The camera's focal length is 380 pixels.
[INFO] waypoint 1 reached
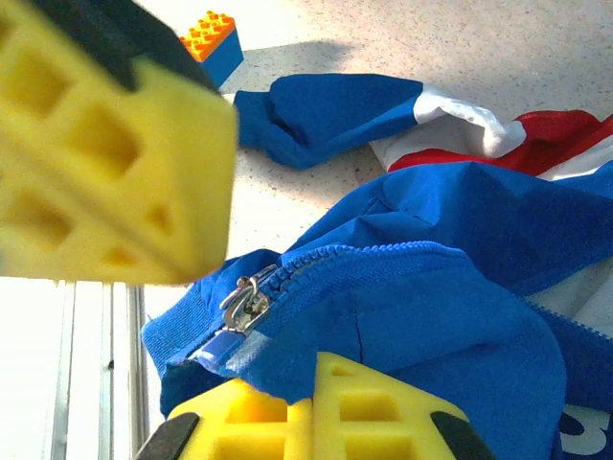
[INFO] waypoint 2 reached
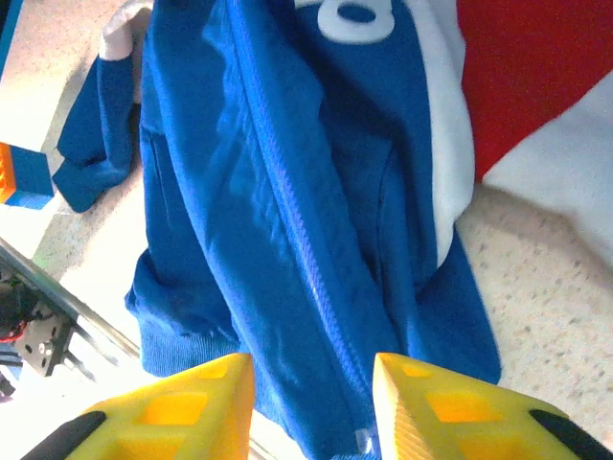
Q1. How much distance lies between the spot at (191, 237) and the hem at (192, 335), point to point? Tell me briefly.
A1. It comes to 6.5 cm.

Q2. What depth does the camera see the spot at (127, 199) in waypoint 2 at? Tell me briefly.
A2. 35.9 cm.

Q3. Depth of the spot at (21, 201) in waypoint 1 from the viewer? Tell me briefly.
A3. The camera is 6.4 cm from the spot at (21, 201) in waypoint 1.

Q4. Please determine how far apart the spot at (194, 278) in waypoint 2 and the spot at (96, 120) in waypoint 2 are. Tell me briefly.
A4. Straight line: 20.3 cm.

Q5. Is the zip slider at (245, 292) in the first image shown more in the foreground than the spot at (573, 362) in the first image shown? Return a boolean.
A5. true

